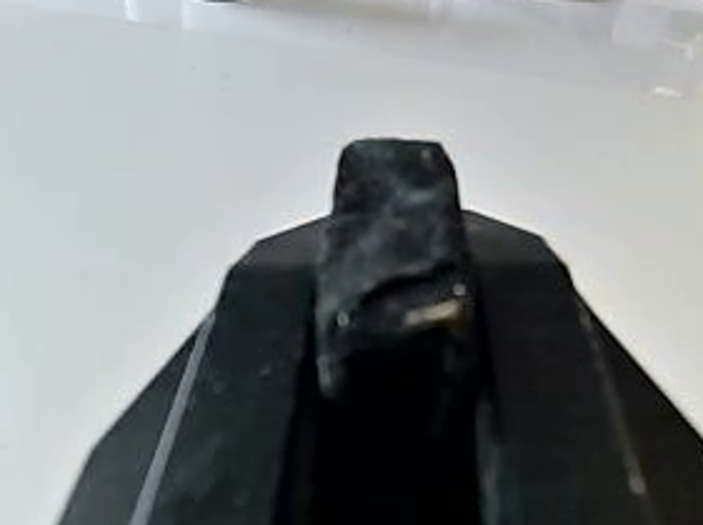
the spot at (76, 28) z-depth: 501 mm.
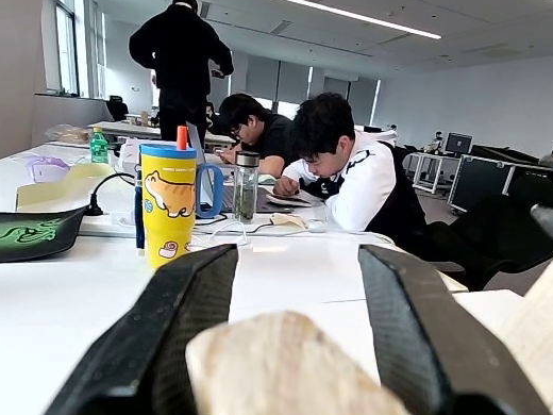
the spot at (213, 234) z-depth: 750 mm.
